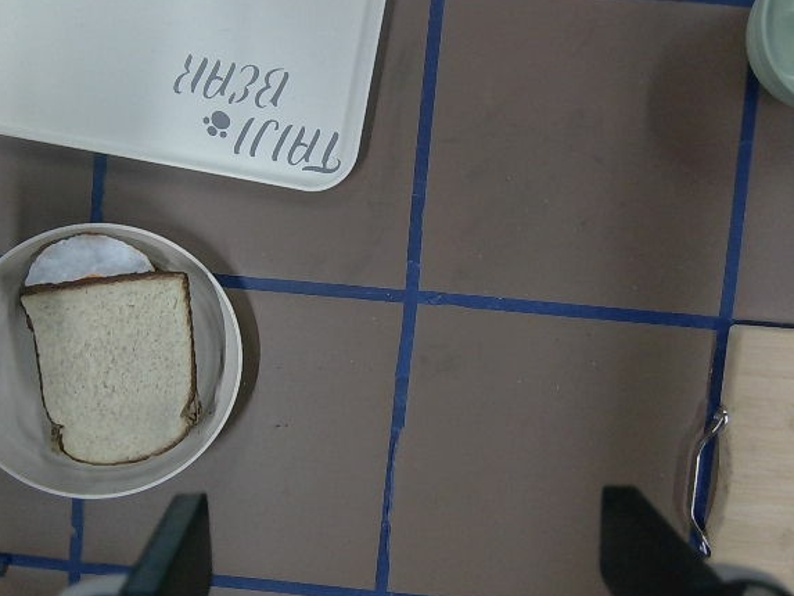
does the gripper need to shift right to line up with the wooden cutting board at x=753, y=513
True or false?
Answer:
True
how far ahead of the gripper tips is the egg along its axis
In mm, please. Just the number.
Answer:
327
The bread at x=111, y=334 sits on which side of the fingers, left or right?
Answer:
left
